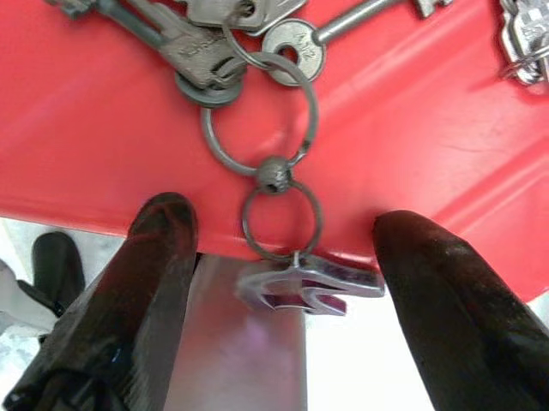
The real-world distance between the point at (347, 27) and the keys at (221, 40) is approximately 3 centimetres.
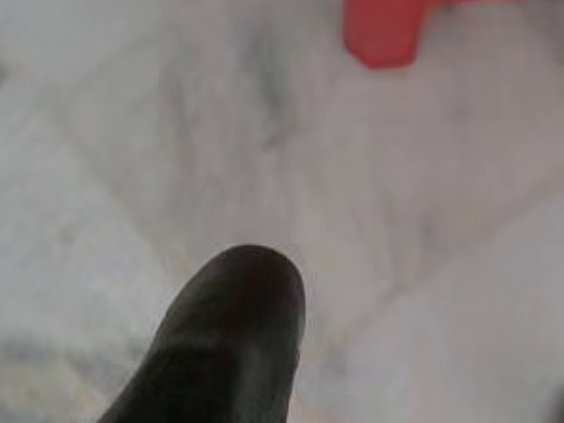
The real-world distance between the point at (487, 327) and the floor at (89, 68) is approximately 41 centimetres.
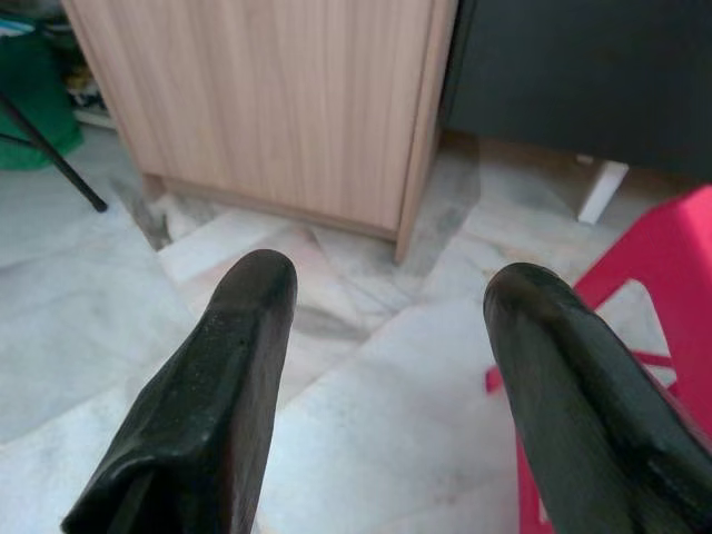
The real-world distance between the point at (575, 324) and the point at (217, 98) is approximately 76 centimetres.
